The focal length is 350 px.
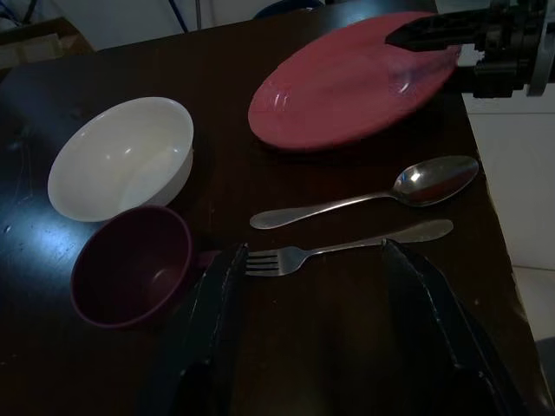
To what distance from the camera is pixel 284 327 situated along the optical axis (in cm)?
26.0

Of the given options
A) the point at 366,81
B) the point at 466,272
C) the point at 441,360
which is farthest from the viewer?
the point at 366,81

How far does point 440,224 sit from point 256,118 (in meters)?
0.206

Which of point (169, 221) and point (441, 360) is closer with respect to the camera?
point (441, 360)

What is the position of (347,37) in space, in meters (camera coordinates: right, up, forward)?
(0.076, 0.194, 0.399)

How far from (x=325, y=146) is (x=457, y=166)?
109 mm

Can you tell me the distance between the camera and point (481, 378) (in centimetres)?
6.2

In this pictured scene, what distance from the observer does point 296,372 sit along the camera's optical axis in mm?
241

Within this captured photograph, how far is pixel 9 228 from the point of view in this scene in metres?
0.410

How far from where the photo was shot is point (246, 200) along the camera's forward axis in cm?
33.9

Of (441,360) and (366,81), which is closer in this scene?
(441,360)

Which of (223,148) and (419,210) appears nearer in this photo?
(419,210)

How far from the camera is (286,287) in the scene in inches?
10.90

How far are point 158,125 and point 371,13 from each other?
314 millimetres

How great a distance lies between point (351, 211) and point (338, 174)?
0.044 metres

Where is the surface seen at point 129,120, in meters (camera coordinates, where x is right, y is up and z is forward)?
(-0.174, 0.102, 0.405)

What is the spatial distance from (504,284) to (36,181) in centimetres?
51.4

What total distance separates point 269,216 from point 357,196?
0.080 metres

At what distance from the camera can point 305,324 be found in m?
0.258

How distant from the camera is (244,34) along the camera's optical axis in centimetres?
51.7

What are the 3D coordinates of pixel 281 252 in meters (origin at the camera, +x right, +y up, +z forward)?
(0.000, -0.037, 0.295)

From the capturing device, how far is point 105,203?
38.4 cm

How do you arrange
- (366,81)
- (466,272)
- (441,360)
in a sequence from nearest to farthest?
(441,360)
(466,272)
(366,81)
